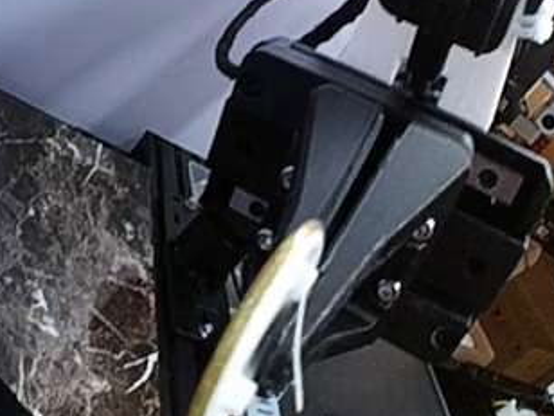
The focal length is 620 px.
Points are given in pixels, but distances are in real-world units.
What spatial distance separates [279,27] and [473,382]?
55.7 cm

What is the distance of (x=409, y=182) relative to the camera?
0.147m

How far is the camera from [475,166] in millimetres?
180

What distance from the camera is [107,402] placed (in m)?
0.432

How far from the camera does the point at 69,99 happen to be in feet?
2.297

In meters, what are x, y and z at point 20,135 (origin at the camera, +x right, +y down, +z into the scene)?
(-0.255, -0.069, 0.575)

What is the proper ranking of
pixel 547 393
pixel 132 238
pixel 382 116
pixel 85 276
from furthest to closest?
pixel 547 393 > pixel 132 238 > pixel 85 276 > pixel 382 116

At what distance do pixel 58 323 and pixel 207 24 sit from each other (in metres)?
0.386

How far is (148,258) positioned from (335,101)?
452mm

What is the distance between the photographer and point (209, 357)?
0.543 meters

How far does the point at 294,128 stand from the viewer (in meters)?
0.182

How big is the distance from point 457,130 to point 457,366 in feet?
2.505

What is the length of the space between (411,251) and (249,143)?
0.062 metres

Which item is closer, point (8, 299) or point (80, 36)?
point (8, 299)

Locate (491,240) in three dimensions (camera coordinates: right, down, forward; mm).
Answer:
(64, 11, 176)

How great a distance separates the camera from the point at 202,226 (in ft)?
1.909

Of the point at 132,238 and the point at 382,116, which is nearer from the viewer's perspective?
the point at 382,116

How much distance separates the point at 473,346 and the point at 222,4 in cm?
60.1

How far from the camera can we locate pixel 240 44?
70.4 centimetres

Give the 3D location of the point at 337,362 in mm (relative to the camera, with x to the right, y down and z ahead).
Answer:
(70, 171, 675)

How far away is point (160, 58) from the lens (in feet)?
2.269

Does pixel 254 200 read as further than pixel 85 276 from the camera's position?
No

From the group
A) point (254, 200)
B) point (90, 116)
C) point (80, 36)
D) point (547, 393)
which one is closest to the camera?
point (254, 200)
